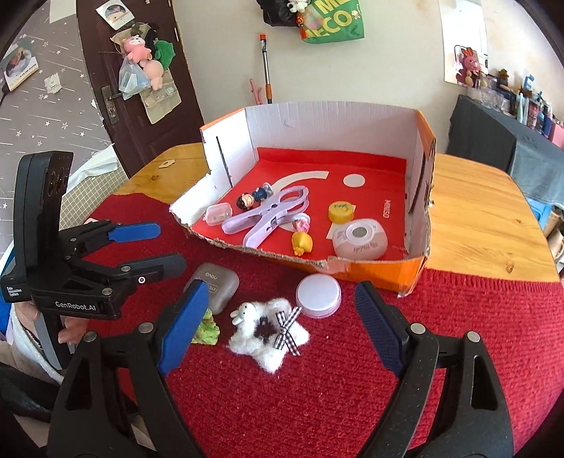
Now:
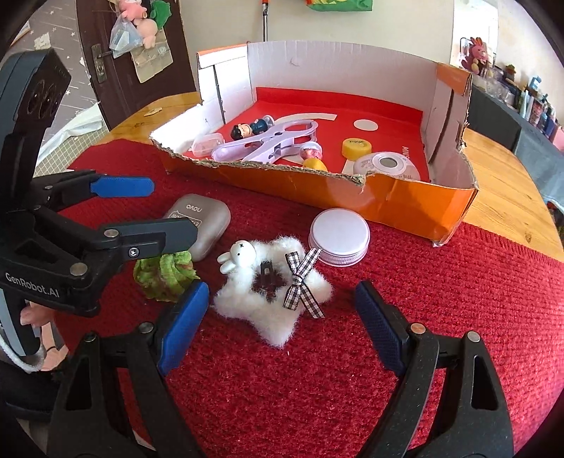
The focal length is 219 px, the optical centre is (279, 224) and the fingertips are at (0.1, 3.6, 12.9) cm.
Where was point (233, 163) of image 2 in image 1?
[236, 247]
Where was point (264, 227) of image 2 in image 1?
[263, 289]
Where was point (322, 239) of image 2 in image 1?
[303, 299]
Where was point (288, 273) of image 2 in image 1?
[277, 325]
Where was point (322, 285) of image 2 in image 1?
[302, 332]
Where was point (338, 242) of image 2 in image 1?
[315, 301]
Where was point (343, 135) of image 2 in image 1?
[332, 196]
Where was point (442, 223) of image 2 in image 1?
[399, 283]
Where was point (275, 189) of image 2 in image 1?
[270, 260]
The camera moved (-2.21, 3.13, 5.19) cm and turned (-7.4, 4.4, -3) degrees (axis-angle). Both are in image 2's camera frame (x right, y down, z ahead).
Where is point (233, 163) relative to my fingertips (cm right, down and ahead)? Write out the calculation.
In image 1: (236, 247)
Lens distortion: small
Corrected for the turn = (236, 247) rotated by (7.4, -4.4, 3) degrees = (218, 216)
Shift in y = 216 - 163 = 53 px
Pixels from centre = 216 - 224 = -8 px
Depth = (focal length · move down - pixels from centre · move ahead) / shift = (219 · 3.13 - (-8) · 5.19) / 53 = (685.47 - (-41.52)) / 53 = 726.99 / 53 = 13.7 cm
Right of the camera ≈ -3.0 cm
Down from the camera ≈ -4.0 cm
From the fingertips = (right, down, depth) - fingertips = (-3.0, -4.0, 13.7) - (0.1, 3.6, 12.9) = (-3.1, -7.6, 0.8) cm
Would the fingertips close on that exact spot? no
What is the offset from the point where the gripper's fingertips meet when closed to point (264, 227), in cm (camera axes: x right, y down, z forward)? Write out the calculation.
In image 1: (263, 289)
Lens distortion: too large to triangulate
Depth ≈ 15.4 cm
Right of the camera = (x - centre x) · depth / focal length = (264 - 279) · 15.4 / 219 = -1.1 cm
Down from the camera = (y - centre y) · depth / focal length = (227 - 224) · 15.4 / 219 = 0.2 cm
From the fingertips = (right, down, depth) - fingertips = (-1.1, 0.2, 15.4) - (0.1, 3.6, 12.9) = (-1.2, -3.4, 2.5) cm
Would the fingertips close on that exact spot? no
